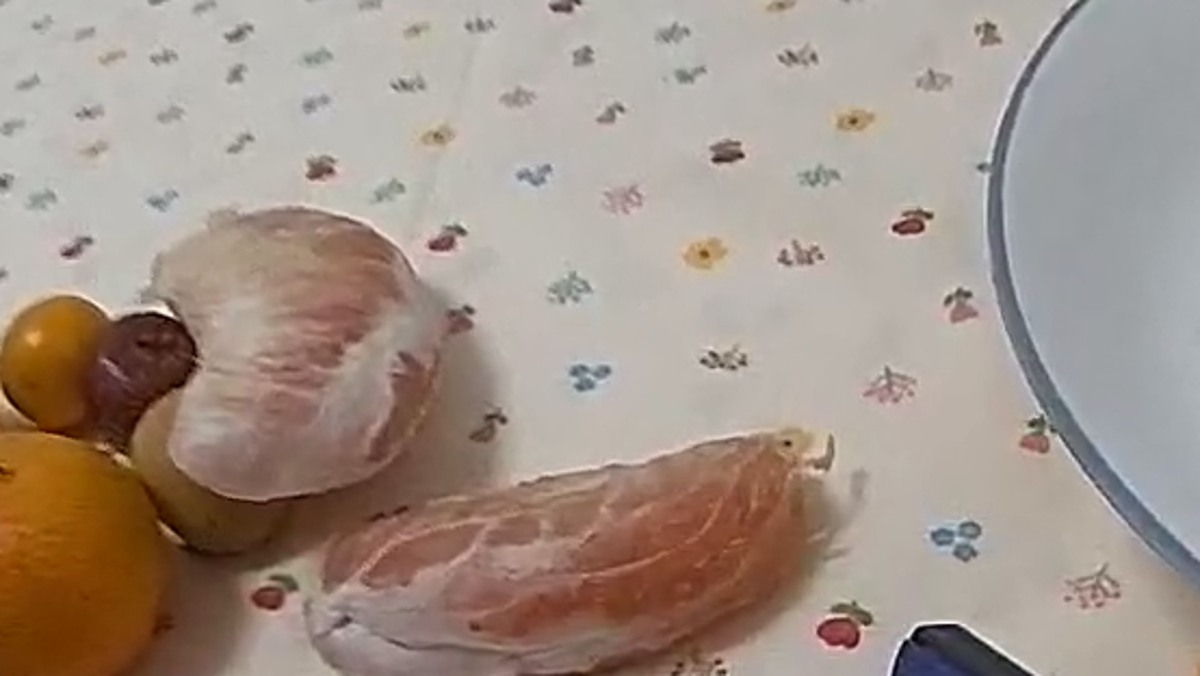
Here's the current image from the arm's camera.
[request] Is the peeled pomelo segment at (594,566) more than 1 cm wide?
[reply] yes
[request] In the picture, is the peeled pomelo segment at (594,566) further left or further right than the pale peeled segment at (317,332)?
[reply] right
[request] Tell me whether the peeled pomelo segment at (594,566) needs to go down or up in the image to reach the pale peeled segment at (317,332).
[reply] up
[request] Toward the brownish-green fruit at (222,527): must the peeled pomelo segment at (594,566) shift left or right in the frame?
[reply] left
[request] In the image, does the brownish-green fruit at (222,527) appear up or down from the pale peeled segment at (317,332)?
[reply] down
